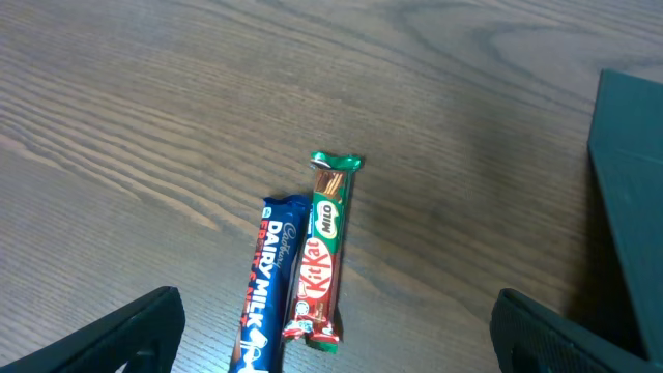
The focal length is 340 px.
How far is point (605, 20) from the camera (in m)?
0.311
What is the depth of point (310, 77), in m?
0.309
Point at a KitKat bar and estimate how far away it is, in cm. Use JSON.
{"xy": [314, 305], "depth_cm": 22.9}
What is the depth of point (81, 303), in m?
0.256
